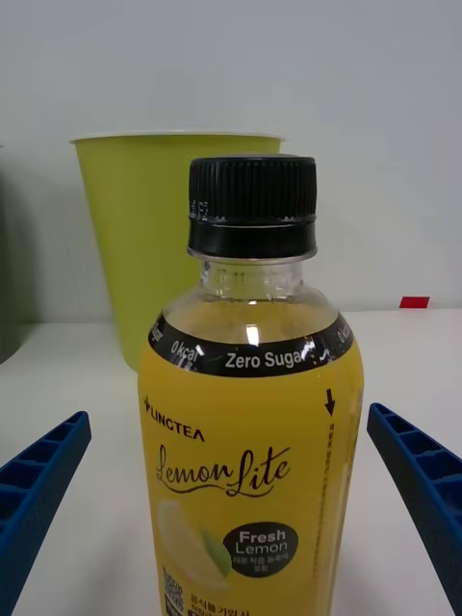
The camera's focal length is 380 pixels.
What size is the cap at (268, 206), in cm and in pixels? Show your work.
Actual size: about 2.9 cm
Endpoints: (190, 206), (315, 206)
Apparent size = 315 - 190 = 125 px
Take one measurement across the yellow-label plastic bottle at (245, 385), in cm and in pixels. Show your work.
Actual size: about 5.5 cm
Endpoints: (139, 385), (362, 385)
Apparent size = 362 - 139 = 223 px
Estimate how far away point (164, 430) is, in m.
0.088
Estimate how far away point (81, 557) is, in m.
0.210
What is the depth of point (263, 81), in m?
0.435
